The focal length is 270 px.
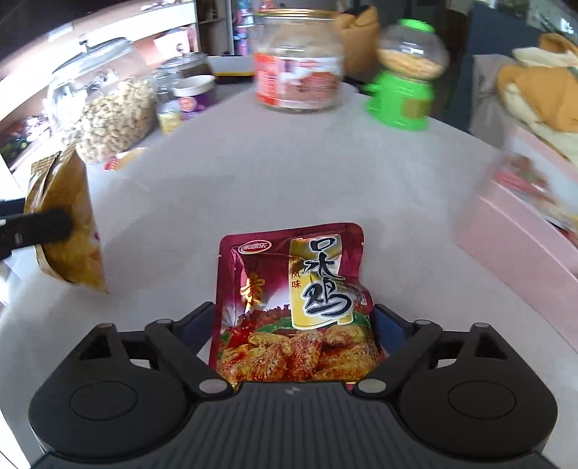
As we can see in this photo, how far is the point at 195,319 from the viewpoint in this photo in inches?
4.08

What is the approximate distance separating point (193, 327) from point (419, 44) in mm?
355

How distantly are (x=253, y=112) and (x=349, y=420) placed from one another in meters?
0.350

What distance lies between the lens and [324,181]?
0.231m

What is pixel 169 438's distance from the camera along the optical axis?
3.7cm

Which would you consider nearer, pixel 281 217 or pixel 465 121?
pixel 281 217

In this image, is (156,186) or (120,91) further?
(120,91)

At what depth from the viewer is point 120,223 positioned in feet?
0.657

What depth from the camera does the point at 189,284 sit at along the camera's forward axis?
0.168m

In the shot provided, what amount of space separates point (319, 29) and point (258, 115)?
0.456 ft

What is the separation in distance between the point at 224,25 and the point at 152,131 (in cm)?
222.2

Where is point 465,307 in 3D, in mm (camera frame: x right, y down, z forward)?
(121, 45, 156)

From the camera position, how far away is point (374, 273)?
0.174 meters

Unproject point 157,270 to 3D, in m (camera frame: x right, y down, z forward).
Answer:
(-0.095, 0.020, 0.174)

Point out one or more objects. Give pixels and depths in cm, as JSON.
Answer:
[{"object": "green dispenser", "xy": [401, 97], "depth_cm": 28.2}]

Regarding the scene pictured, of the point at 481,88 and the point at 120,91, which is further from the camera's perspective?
the point at 481,88

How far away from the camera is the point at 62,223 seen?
10.5 centimetres

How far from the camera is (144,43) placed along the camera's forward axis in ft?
4.436
